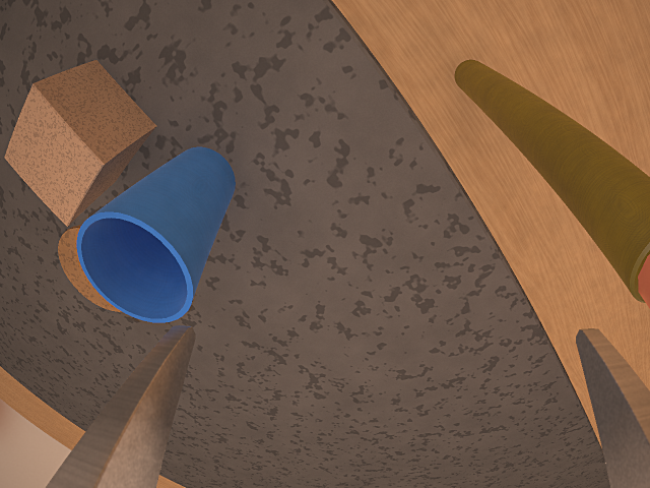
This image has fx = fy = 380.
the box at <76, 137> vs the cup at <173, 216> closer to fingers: the cup
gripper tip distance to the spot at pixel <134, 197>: 13.1 centimeters
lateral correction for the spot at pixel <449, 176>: right
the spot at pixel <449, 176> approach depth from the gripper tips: 15.3 centimeters
